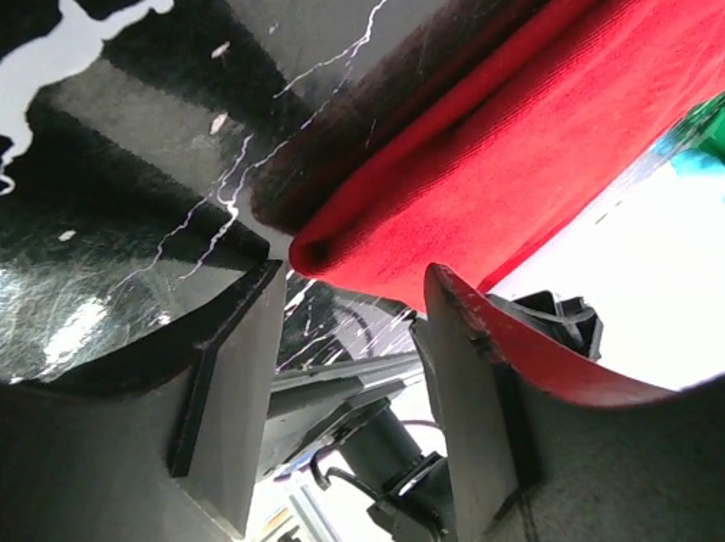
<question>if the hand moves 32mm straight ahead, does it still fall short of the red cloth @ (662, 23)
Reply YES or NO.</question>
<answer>YES</answer>
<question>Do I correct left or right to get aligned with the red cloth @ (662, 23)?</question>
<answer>Right</answer>
